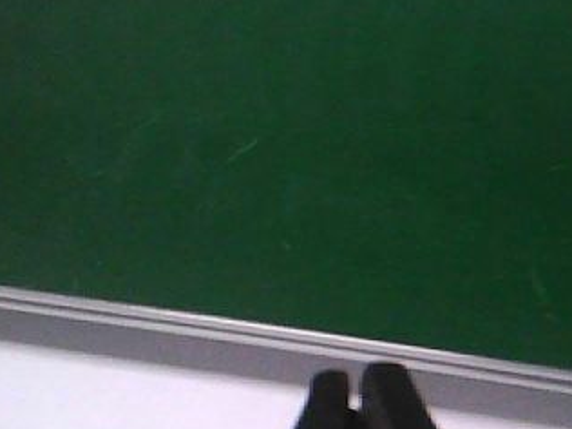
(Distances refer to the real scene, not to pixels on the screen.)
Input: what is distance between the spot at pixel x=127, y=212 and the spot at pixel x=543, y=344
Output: 14.1 cm
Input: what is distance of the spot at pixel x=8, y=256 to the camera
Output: 30.3 cm
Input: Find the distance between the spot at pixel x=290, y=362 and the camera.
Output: 34.3 cm
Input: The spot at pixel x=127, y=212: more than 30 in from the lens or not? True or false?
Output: False
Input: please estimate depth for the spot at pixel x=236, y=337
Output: 29.1 cm
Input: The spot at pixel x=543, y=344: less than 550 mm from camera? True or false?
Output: True
